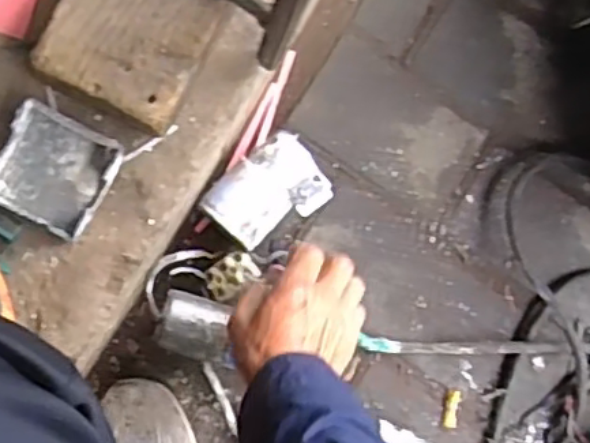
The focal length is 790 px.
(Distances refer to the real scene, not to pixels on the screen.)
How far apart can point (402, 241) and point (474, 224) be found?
7.7cm

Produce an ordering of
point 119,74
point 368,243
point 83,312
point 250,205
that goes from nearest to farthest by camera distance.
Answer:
point 119,74 < point 83,312 < point 250,205 < point 368,243

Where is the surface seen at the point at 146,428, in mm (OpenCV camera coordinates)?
(-129, 179, 686)

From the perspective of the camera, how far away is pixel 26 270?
553mm

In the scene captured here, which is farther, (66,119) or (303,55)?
(303,55)

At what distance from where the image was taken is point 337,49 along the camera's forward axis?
78.9 cm

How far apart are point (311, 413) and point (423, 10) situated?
47.6 centimetres

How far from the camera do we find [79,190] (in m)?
0.554

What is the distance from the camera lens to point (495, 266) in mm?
804

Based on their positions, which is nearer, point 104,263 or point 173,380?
point 104,263

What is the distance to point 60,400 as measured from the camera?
1.071 ft

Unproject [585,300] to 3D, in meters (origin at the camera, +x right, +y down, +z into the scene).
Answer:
(0.298, 0.081, 0.823)

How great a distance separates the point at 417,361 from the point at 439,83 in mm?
280

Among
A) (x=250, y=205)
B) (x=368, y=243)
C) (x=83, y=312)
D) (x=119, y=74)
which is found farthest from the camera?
(x=368, y=243)

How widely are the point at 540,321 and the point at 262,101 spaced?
0.354 meters

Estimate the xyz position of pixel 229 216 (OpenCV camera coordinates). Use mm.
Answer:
(-58, -5, 698)

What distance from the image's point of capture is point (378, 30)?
0.799 m

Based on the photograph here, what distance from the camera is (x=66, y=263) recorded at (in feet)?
1.831

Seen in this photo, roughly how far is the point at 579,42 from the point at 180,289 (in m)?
0.518

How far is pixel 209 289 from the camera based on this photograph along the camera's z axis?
28.68 inches

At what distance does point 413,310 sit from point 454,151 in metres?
0.166

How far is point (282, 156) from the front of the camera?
71.2cm
